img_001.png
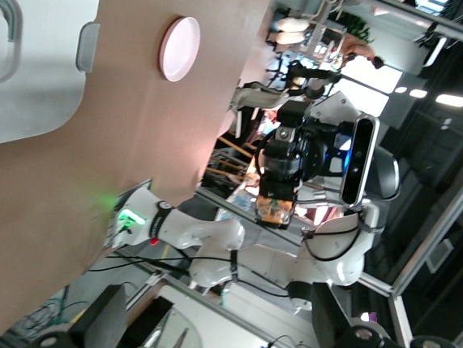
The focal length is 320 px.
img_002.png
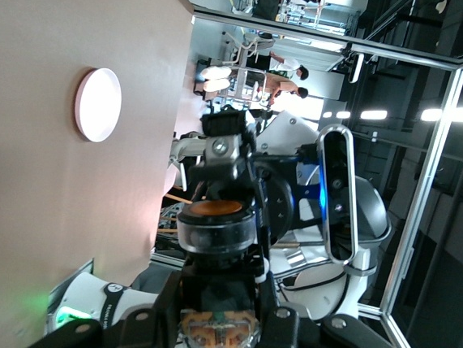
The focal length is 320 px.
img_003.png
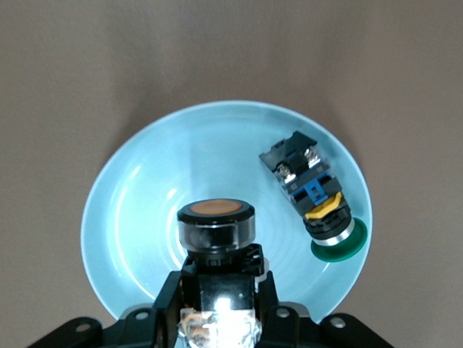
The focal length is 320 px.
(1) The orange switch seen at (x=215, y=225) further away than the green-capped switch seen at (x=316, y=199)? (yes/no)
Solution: no
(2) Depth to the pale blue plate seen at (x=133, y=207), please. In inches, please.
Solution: 8.0
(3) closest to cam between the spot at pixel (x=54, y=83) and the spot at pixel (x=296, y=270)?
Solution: spot at pixel (x=54, y=83)
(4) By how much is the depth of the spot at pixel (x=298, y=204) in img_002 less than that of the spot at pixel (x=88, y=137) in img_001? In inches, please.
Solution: 18.4
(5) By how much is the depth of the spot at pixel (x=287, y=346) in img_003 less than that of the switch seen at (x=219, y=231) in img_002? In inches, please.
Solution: 2.1
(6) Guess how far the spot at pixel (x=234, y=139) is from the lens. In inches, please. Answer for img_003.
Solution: 7.6
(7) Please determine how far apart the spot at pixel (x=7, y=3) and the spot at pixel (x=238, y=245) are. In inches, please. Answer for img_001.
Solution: 29.9
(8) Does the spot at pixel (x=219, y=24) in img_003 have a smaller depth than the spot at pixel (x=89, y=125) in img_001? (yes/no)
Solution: yes
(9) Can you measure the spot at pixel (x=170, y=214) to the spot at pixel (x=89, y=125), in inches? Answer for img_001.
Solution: 16.2
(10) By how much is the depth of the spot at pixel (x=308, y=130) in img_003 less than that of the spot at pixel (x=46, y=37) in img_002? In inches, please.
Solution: 15.6
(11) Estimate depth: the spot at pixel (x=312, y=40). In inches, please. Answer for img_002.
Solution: 46.1
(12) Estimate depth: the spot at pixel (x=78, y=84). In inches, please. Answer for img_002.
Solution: 27.7
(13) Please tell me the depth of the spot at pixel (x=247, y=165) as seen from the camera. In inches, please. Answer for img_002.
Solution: 7.3
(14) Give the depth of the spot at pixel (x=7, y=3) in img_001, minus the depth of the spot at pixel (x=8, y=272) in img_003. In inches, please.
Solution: 5.4
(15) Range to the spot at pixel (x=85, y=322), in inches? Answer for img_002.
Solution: 4.4
